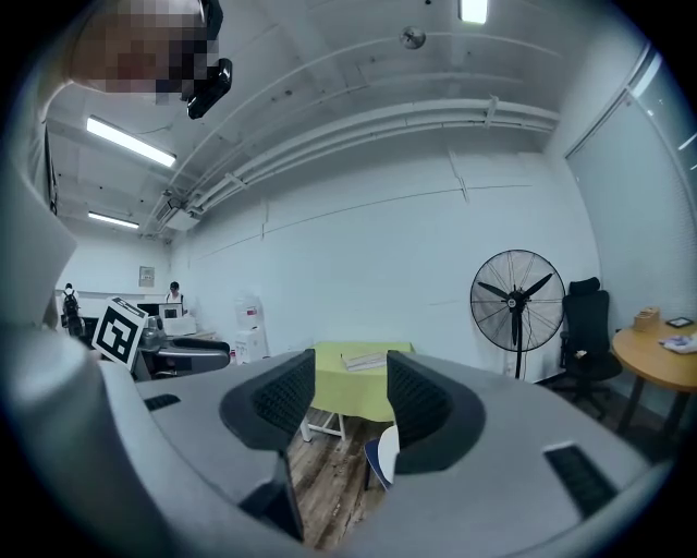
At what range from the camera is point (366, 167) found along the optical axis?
1876 millimetres

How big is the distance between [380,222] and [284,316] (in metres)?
1.68

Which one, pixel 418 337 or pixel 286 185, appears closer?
pixel 418 337

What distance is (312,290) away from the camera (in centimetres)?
195.1

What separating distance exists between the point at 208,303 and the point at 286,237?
2.44 m

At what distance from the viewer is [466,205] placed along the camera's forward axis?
144.2 cm

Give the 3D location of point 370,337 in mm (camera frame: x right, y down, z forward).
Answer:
(213, 664, 1663)

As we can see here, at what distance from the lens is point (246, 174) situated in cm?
191.8

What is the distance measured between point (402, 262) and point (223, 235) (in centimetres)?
331.8

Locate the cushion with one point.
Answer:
(389, 455)

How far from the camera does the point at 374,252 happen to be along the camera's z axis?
1.74m

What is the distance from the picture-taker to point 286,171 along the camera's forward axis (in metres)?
2.34

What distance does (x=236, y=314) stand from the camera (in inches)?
78.94

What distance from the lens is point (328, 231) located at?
6.394 feet

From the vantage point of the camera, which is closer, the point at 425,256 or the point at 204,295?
the point at 425,256

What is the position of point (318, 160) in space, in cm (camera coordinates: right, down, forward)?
(-47.7, -169.2, 214.8)

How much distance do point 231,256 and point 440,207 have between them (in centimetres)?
329.6
